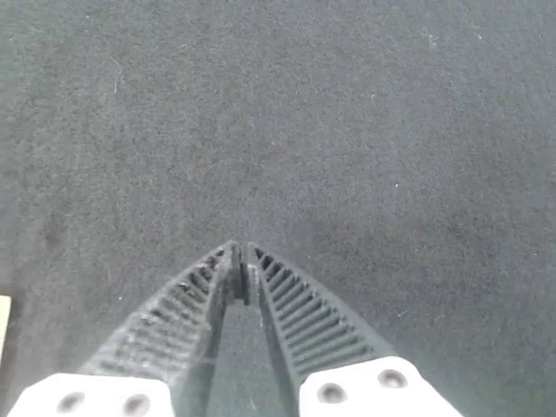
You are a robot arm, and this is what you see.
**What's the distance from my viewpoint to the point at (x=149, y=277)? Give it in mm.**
169 millimeters

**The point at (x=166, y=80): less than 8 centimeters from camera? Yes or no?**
no

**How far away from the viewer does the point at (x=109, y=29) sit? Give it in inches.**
7.9 inches

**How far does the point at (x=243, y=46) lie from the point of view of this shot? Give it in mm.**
204 millimeters

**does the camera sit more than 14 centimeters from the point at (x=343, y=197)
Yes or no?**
yes

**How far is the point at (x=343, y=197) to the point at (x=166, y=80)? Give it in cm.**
10.4 centimeters

